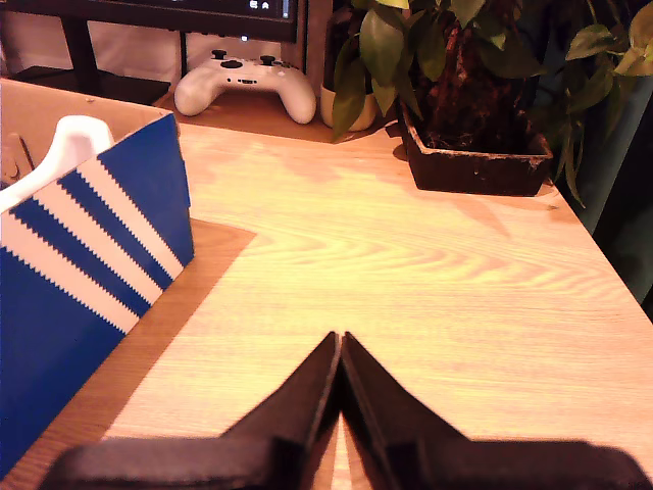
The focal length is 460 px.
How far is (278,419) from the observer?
8.4cm

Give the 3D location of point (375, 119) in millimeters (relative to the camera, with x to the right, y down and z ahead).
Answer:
(53, -153, 566)

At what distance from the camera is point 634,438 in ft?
0.823

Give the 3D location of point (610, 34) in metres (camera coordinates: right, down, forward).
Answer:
(0.203, -0.154, 0.340)

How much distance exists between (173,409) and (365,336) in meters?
0.118

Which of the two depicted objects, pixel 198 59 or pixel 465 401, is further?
pixel 198 59

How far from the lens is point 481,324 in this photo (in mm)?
309

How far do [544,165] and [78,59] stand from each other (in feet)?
1.721

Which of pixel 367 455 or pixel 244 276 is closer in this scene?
pixel 367 455

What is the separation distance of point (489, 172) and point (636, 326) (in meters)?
0.175

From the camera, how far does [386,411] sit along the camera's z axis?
0.086m

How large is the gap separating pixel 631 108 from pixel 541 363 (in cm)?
33.8

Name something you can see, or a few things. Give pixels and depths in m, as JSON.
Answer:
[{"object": "white game controller", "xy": [244, 83], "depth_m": 0.543}, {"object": "potted plant", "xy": [474, 91], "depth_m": 0.455}]

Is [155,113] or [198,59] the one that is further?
[198,59]

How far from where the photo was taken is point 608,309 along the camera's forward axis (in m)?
0.330

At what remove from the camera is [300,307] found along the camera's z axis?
1.005ft

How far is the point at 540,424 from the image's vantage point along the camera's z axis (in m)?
0.253

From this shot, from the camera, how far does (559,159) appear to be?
1.481ft
